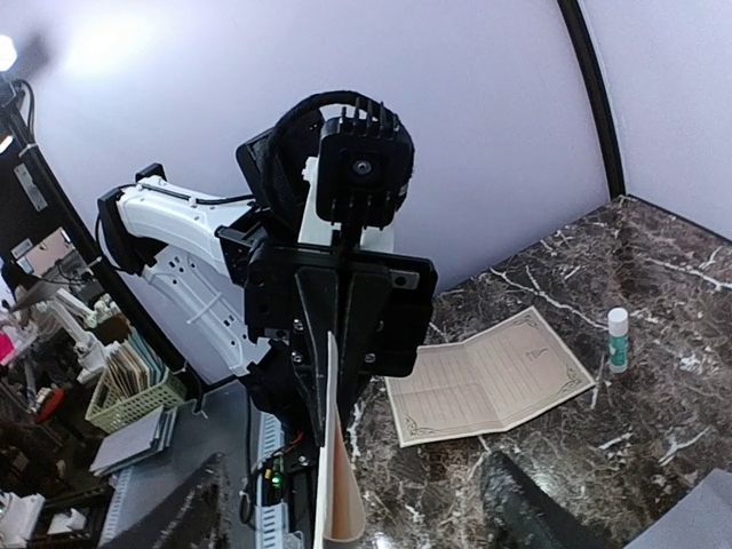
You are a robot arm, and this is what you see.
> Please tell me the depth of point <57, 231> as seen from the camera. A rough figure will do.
It's 68 centimeters away.
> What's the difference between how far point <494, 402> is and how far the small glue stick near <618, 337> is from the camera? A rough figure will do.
Close to 9 centimeters.
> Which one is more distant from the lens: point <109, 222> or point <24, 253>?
Point <24, 253> is more distant.
